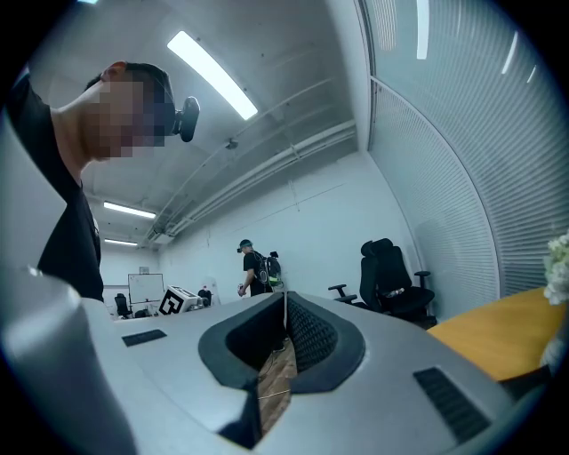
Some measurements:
Is it the case that point column 348, row 160 is closer to the camera than point column 251, row 155? Answer yes or no.
Answer:
Yes.
Which sits further from the lens, point column 214, row 278 or point column 295, row 227?
Answer:
I think point column 214, row 278.
Distance of point column 196, row 215 from the lens (meters)?
Answer:
Around 2.88 m.
Distance of point column 236, row 268 from the lens (meters)?
Answer:
2.62 m, roughly.
From this vantage point, how far off is point column 261, row 212 (meters)?
Answer:
Looks like 2.59 m.
What's the 3D distance point column 251, row 155 to point column 295, row 227 (meters)?
Answer:
Just about 1.83 m.
